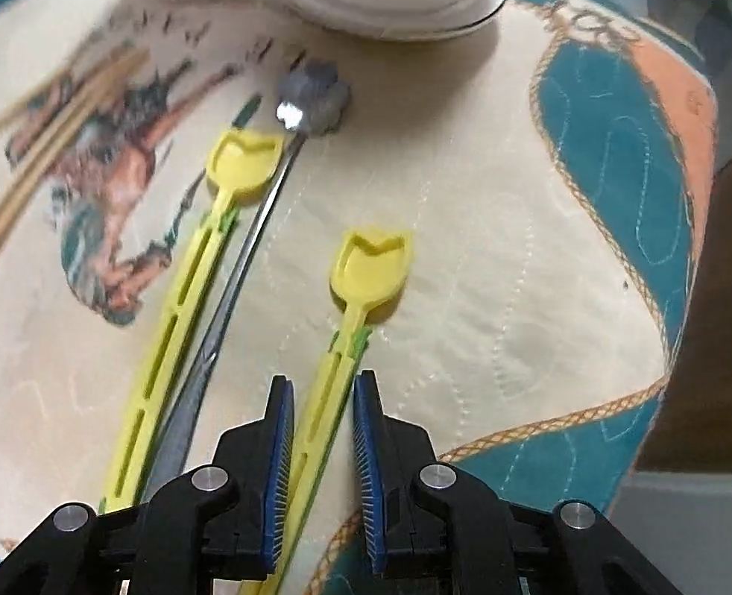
distance the spot at pixel 305,202 to the yellow spoon at 335,376: 57 millimeters
distance from camera to the spot at pixel 132,311: 133 millimeters
the spot at pixel 644,103 depth: 166 millimeters
the yellow spoon at 335,376 camera range: 129 millimeters
distance from camera to the spot at pixel 145,476: 117 millimeters
3D distance between the spot at pixel 438,231 and the spot at pixel 528,259: 31 millimeters
